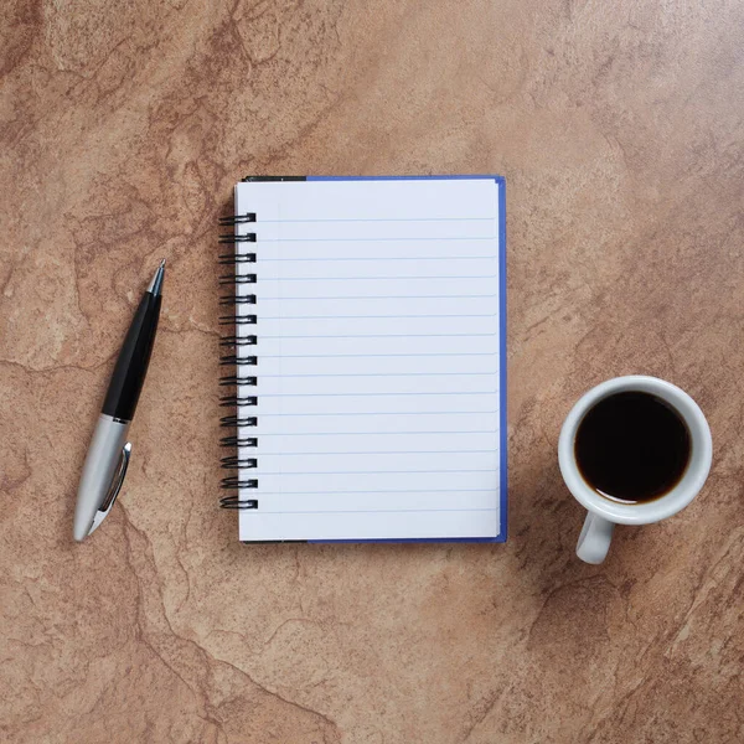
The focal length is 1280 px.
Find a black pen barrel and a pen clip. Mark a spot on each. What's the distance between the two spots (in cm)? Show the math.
Black pen barrel: pixel (133, 360), depth ≈ 61.7 cm
Pen clip: pixel (113, 487), depth ≈ 62.5 cm
Gap in the image plane ≈ 6.3 cm
Depth gap = 62.5 - 61.7 = 0.8 cm
Straight-line distance = √(gap in the image plane² + depth gap²) = √(6.3² + 0.8²) = 6.4 cm
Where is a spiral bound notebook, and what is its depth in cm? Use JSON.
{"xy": [367, 360], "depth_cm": 62.0}
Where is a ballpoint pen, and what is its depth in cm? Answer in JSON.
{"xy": [118, 416], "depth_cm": 61.8}
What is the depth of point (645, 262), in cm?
62.6
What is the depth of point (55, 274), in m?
0.63
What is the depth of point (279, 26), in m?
0.62
